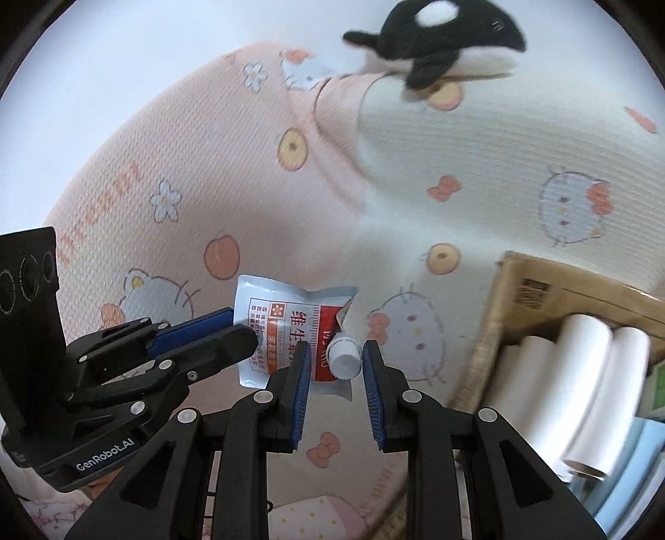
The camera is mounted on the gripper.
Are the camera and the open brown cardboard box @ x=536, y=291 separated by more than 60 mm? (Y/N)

Y

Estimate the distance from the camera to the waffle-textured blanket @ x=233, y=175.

Measured from the camera, the waffle-textured blanket @ x=233, y=175 is 353 mm away.

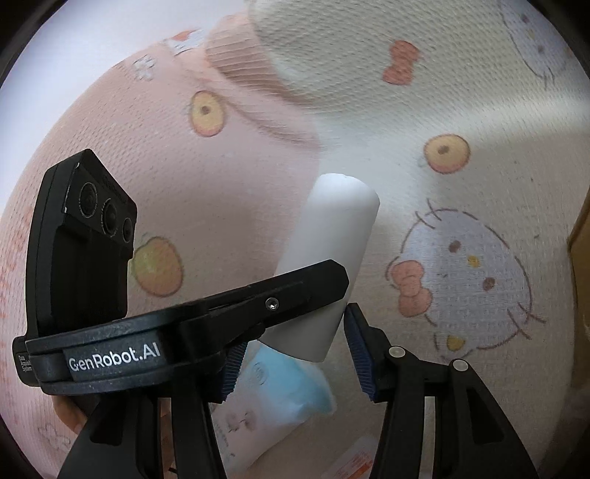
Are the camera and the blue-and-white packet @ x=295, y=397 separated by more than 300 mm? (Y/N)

N

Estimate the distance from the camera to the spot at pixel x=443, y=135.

Measured from the camera, the spot at pixel x=443, y=135 is 199 mm away.

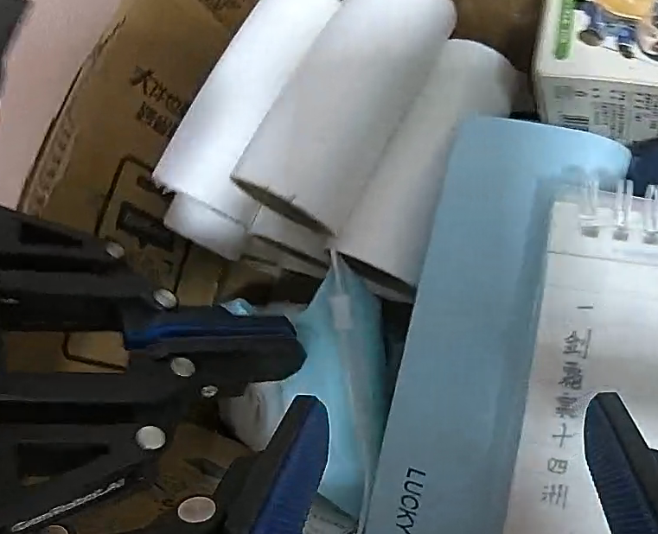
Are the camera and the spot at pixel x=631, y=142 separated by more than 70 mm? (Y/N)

Y

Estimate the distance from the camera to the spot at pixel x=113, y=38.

Measured from the camera, the spot at pixel x=113, y=38 is 226 mm away.

